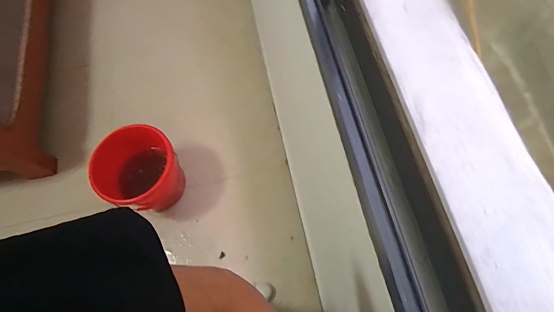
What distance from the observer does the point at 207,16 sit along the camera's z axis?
6.219 ft

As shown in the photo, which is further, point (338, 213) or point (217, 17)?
point (217, 17)

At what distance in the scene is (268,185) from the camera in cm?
139.8

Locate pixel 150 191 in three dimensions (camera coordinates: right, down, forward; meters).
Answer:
(-0.431, 0.120, 1.148)

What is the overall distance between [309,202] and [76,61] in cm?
151.7

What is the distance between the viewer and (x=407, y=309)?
0.34 m

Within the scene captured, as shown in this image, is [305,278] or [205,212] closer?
[305,278]

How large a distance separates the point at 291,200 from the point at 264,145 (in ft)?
0.90

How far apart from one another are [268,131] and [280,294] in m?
0.67

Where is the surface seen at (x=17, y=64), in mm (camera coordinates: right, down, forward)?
(-1073, -378, 1389)

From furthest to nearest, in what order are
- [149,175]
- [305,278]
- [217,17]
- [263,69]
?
[217,17], [263,69], [149,175], [305,278]

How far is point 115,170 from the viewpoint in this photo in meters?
1.33

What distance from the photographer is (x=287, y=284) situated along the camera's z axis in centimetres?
125.3

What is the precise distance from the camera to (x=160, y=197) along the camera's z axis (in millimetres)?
1241

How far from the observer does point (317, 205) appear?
52.66 inches

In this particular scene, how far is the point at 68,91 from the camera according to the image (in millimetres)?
1874

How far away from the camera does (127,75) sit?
193.2cm

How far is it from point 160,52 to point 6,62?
722 mm

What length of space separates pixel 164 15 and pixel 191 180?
1.07 meters

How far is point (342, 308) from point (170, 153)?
0.81 m

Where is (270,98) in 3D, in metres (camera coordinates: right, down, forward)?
(-0.031, -0.269, 1.571)

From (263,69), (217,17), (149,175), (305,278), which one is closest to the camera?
(305,278)

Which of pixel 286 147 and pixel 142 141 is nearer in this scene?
pixel 142 141
